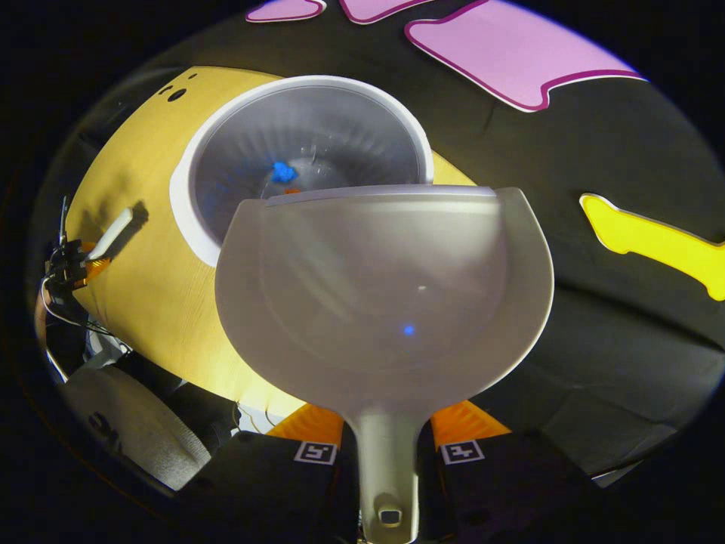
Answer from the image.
Q: What's the distance to the surface at (251, 310) from the camera position in centimeters?
A: I'd say 13.9 centimetres.
Q: Which is nearer to us in this shot, the surface at (238, 117) or the surface at (461, 358)?
A: I'd say the surface at (461, 358).
Q: What's the range from the camera to the surface at (335, 242) in centimeters?
A: The depth is 16.7 centimetres.
